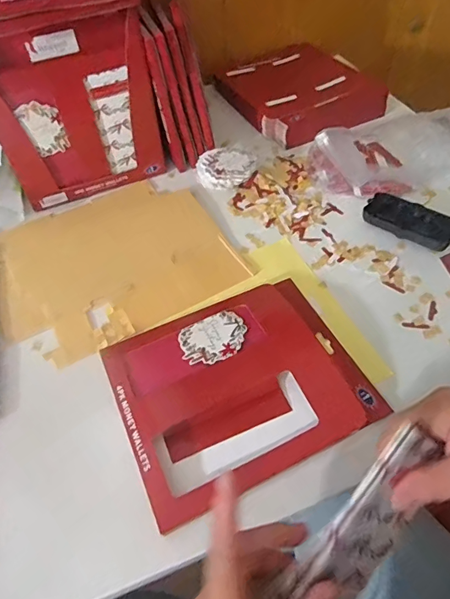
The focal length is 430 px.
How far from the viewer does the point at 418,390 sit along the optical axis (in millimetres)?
426

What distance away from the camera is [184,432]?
0.414 meters

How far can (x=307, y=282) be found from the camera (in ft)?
1.728

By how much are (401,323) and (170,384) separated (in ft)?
0.861

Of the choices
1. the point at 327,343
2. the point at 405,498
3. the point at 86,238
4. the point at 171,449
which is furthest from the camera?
the point at 86,238

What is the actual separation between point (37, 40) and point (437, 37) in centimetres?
95.1

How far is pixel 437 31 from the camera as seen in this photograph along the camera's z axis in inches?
40.02

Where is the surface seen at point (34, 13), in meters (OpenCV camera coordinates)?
(-0.188, -0.283, 0.429)

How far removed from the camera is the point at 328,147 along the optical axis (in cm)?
52.9

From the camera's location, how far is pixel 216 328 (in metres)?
0.467

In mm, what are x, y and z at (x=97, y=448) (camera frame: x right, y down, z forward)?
(-136, 159, 463)

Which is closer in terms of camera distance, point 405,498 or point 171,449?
point 405,498

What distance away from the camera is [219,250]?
55.9cm

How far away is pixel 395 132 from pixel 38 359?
0.566 metres

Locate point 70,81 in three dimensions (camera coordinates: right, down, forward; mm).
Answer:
(-185, -262, 521)

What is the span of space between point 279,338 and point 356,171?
0.887 ft

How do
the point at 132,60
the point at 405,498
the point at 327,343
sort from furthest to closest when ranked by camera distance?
1. the point at 132,60
2. the point at 327,343
3. the point at 405,498

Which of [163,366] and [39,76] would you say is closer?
[163,366]

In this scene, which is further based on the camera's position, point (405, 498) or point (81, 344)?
point (81, 344)

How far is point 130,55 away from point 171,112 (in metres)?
0.093

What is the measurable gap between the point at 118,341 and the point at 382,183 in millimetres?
411

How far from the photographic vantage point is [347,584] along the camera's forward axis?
30.1 cm

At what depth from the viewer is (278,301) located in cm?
47.9
